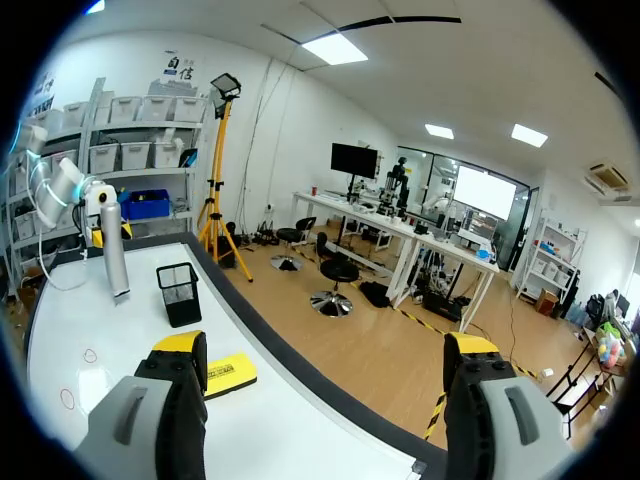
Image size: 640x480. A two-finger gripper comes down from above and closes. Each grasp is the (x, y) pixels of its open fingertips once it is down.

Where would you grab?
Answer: [[157, 289], [198, 282]]

